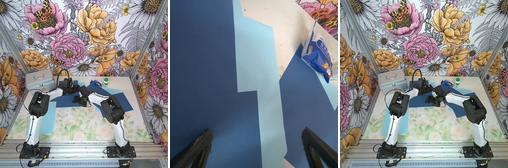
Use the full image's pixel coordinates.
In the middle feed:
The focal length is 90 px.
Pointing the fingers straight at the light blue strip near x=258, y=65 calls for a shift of 0 cm to the left and 4 cm up.
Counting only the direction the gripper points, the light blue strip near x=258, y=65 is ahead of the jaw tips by 7 cm.
